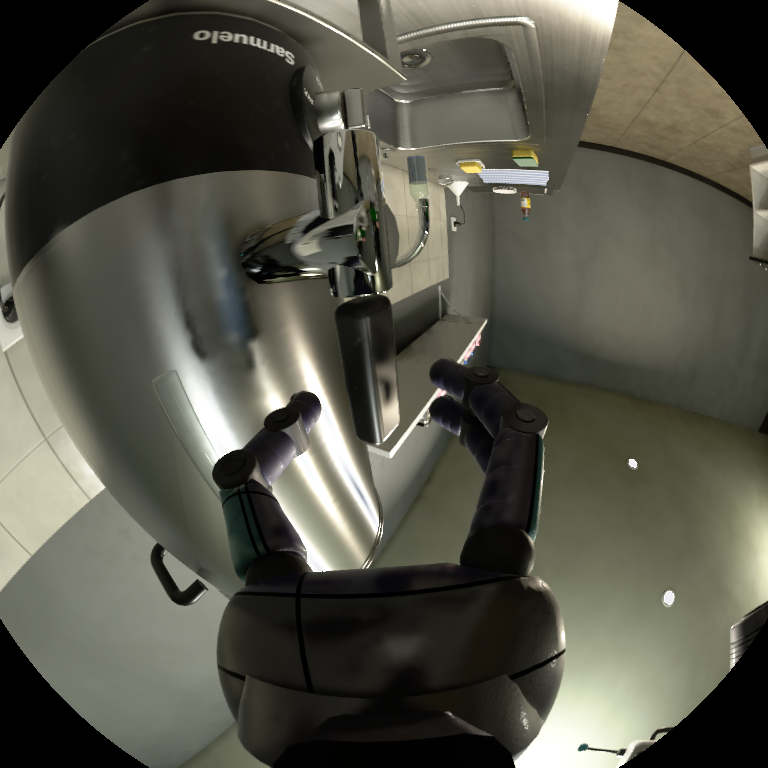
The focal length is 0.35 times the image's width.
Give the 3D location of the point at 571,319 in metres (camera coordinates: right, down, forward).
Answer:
(2.056, -0.707, 2.423)

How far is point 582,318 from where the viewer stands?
7.691 ft

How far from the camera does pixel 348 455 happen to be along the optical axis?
6.61 inches

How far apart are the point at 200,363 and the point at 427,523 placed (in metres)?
1.75

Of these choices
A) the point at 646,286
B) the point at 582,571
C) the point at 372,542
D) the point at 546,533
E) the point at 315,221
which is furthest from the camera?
the point at 646,286

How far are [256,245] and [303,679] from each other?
0.330ft

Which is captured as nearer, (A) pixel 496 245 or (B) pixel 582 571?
(B) pixel 582 571

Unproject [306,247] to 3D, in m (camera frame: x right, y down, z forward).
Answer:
(-0.020, -0.035, 0.062)

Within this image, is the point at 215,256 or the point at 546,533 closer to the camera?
the point at 215,256

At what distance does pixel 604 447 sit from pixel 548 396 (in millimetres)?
886

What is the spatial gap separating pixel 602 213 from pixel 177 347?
127.45 inches

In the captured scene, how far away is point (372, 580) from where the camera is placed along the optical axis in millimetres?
30

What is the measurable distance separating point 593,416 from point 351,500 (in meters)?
2.93

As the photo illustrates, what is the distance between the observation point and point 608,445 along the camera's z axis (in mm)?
1800

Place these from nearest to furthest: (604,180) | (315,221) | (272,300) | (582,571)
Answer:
(315,221) < (272,300) < (582,571) < (604,180)

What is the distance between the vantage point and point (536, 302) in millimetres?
2566

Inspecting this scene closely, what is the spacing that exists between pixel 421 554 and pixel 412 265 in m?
1.52

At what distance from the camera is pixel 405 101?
48.0cm

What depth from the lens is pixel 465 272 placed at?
1738 mm

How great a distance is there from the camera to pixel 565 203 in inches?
73.26

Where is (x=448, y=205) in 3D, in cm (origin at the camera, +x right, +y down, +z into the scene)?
(36.5, -100.9, 127.5)

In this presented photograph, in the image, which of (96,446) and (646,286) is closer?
(96,446)

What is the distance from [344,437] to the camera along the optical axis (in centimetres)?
16.0
